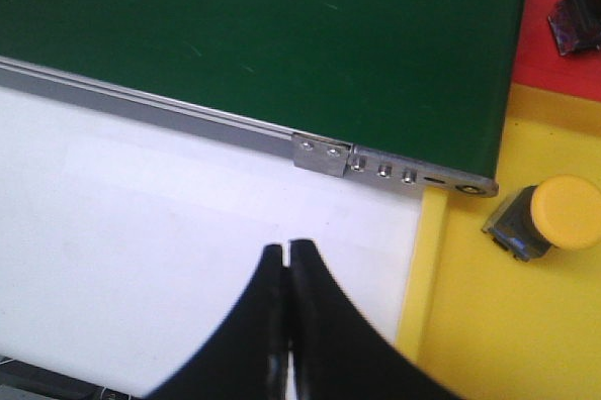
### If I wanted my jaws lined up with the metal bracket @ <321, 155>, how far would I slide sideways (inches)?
right 0.7

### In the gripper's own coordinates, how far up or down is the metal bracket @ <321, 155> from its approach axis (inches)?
down 1.5

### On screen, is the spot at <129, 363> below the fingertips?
yes

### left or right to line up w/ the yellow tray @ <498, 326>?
right

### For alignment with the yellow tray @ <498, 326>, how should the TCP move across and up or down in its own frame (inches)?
right 4.9, down 5.5

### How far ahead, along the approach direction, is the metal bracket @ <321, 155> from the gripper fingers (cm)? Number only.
17.5

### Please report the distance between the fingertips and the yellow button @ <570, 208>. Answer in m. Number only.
0.195

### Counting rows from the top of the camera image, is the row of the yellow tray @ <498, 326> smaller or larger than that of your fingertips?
larger

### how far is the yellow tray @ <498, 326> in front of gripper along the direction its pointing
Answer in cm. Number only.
15.1

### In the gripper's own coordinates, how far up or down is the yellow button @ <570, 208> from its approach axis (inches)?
down 1.8

